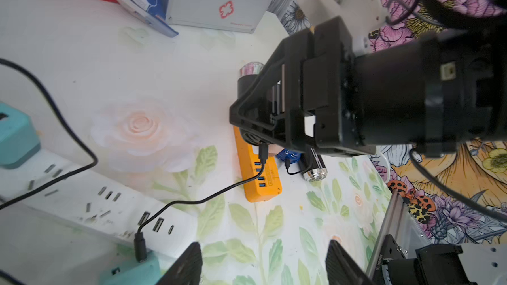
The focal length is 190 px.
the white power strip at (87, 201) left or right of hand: left
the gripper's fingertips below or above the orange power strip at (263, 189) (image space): below
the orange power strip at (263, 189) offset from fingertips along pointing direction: 159 mm
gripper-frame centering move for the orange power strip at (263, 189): left 4 mm and down 90 mm
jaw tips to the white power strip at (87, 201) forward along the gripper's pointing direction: 65 mm
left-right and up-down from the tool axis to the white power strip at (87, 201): left 155 mm and down 28 mm
